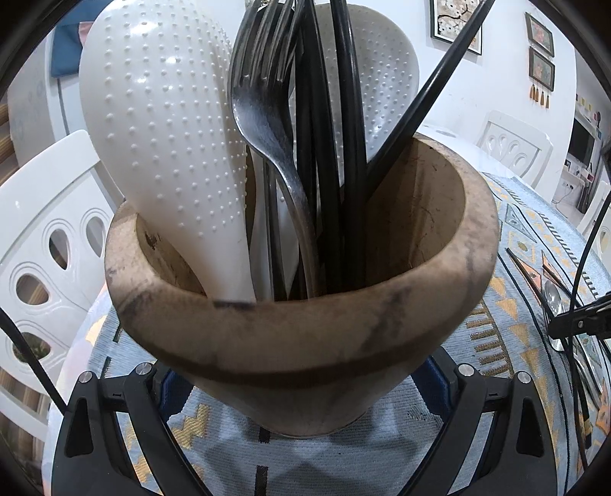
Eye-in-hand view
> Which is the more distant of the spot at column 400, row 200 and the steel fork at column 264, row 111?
the spot at column 400, row 200
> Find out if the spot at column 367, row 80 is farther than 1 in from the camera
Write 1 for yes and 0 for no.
1
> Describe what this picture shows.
A robot or hand-held gripper's two dark jaws are on either side of a brown, wood-look container of utensils, with a patterned blue tablecloth below and white chairs around.
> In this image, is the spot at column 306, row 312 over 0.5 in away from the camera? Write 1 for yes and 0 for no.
1
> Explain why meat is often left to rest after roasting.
Resting helps the meat keep more of its juices when it is cut.
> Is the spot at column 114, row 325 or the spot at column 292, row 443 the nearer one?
the spot at column 292, row 443
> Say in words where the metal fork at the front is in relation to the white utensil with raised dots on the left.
The fork is just to the right of the white dotted utensil, in the same container.
